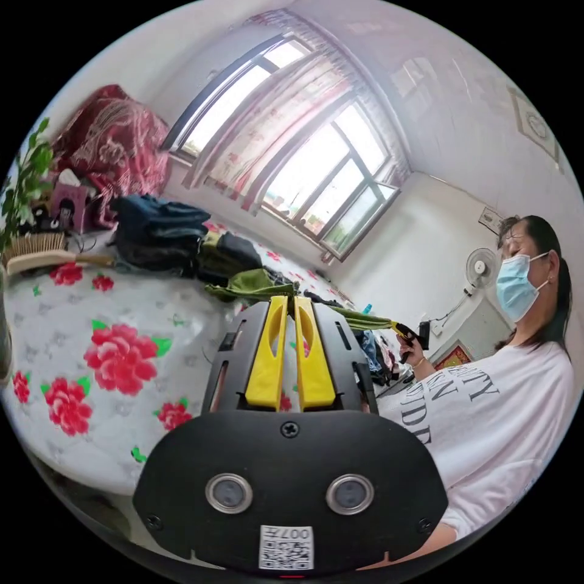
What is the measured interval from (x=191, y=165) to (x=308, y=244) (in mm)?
1872

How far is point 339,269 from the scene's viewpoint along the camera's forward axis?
2.920m

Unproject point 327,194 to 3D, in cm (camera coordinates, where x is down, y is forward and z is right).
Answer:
(-162.6, 241.7, 54.3)

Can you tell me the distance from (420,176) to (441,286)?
2.005 m

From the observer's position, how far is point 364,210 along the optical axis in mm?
2682

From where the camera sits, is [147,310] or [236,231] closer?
[147,310]

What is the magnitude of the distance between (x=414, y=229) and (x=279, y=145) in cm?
221.9

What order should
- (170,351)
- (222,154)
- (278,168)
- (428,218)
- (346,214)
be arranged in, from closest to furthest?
(170,351), (222,154), (278,168), (428,218), (346,214)

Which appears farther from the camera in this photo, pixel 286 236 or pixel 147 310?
pixel 286 236

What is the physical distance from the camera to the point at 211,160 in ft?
4.113

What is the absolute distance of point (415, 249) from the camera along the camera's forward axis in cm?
209.9

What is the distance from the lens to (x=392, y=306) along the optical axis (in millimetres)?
2252

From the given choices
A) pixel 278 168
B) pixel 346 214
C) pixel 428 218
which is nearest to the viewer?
pixel 278 168

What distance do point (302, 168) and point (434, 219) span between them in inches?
82.82

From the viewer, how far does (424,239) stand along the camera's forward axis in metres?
2.012

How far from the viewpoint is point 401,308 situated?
215.8cm

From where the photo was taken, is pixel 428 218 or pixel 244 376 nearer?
pixel 244 376

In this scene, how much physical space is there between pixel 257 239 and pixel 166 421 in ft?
6.797

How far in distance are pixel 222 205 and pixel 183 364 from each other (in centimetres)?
178.9

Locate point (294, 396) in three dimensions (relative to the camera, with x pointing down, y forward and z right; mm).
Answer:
(381, 591, 5)

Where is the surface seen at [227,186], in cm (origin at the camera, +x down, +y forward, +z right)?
(-117.0, 152.3, -69.9)

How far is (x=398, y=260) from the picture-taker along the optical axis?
2264 mm

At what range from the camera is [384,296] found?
7.729ft
